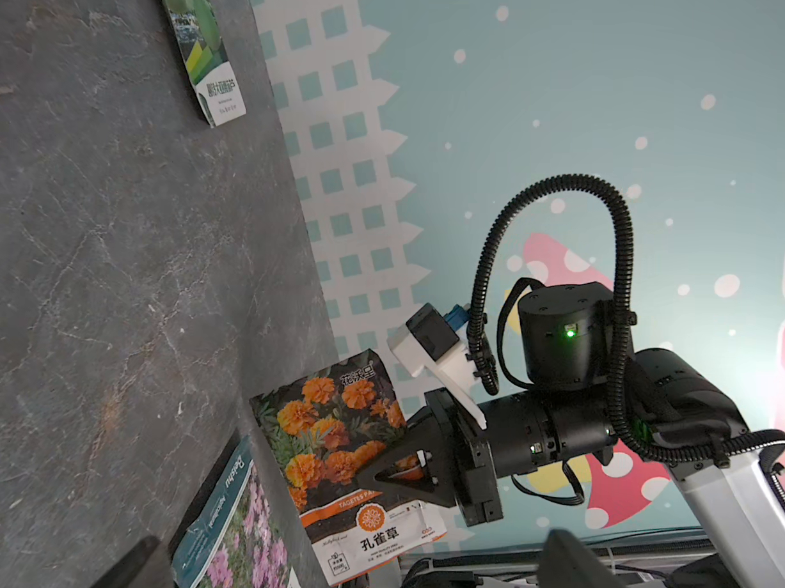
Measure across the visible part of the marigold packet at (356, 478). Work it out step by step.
Actual size: about 15.2 cm
Edge pixels: (312, 374), (390, 558)
Size in pixels = sqrt((390 - 312)^2 + (558 - 374)^2) = 200 px
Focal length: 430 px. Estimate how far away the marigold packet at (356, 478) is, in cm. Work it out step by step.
Depth = focal length * actual size / size in pixels = 430 * 15.2 / 200 = 32.7 cm
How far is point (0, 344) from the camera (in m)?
0.163
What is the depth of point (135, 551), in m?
0.087
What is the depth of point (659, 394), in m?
0.317
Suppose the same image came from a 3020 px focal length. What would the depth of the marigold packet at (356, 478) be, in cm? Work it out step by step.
Depth = focal length * actual size / size in pixels = 3020 * 15.2 / 200 = 229.5 cm
